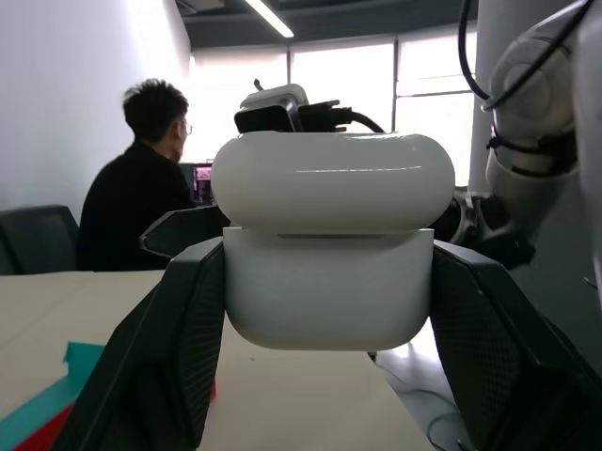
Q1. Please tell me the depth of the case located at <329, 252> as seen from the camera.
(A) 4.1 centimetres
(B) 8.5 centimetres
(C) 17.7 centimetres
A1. B

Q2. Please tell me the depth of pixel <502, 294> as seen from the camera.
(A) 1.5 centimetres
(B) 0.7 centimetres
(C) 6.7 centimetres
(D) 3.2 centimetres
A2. C

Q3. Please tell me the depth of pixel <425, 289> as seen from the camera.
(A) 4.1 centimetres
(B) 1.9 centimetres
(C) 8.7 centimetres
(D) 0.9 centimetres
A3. C

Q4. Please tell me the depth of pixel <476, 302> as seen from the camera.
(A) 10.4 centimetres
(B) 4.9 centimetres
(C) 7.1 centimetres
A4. C

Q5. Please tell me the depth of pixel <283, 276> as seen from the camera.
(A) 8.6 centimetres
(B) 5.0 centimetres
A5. A

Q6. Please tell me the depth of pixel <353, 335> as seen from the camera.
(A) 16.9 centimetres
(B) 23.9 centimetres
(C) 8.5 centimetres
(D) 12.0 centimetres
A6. C

